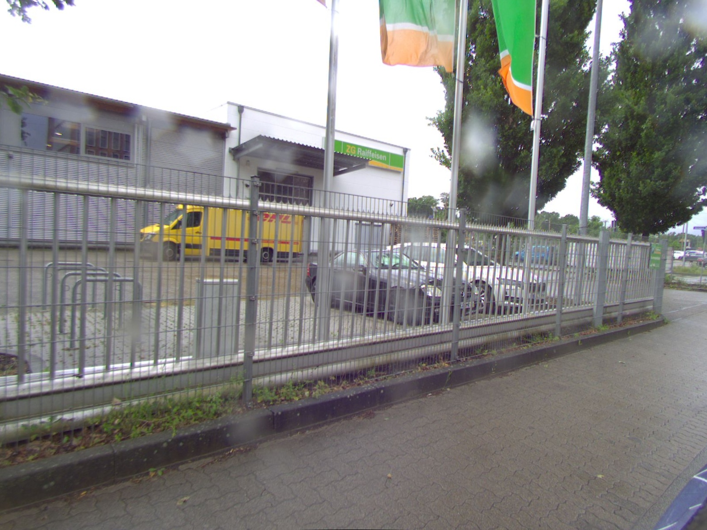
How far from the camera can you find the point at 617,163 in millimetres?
20529

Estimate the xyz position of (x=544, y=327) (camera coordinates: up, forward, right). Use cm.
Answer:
(-88, 641, 279)

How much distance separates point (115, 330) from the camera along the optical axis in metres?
6.11

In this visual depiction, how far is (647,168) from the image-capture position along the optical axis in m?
19.2

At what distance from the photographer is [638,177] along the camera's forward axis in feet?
63.8

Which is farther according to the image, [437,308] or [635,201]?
[635,201]

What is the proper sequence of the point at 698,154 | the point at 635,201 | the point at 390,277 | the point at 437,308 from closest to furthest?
the point at 390,277 → the point at 437,308 → the point at 698,154 → the point at 635,201

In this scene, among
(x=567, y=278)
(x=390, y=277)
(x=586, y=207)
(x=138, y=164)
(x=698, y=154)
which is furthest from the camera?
(x=138, y=164)

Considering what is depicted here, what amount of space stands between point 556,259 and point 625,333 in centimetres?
235

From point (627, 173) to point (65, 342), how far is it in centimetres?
2240

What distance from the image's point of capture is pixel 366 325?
7280 millimetres

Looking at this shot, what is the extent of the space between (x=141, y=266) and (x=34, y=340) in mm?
3678

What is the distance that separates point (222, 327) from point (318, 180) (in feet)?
74.3

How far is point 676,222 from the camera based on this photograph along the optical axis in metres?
20.0

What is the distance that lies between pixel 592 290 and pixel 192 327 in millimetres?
6380

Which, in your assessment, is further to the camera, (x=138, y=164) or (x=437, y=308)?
(x=138, y=164)

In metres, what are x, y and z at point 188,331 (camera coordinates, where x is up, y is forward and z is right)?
(-0.92, 6.37, -2.39)

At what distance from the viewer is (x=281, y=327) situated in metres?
6.84

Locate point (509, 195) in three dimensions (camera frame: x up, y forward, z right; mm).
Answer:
(1734, 11323, 4040)

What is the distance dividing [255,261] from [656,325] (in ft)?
27.5

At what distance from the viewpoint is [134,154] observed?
21.4 metres

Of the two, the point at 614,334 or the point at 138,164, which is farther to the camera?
the point at 138,164

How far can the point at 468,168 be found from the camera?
11.6 metres
